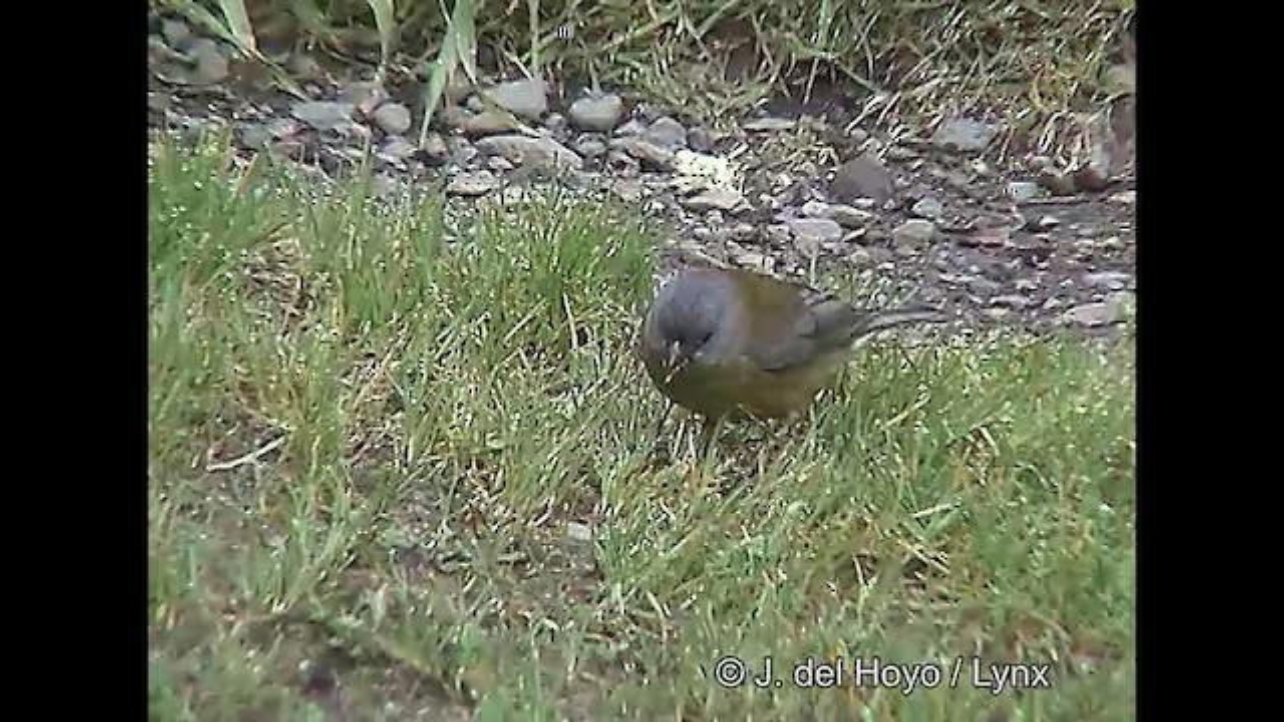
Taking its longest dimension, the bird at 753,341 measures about 0.14 m.
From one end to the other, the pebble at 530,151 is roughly 0.05 m.
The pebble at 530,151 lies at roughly 1.31 m from the camera.
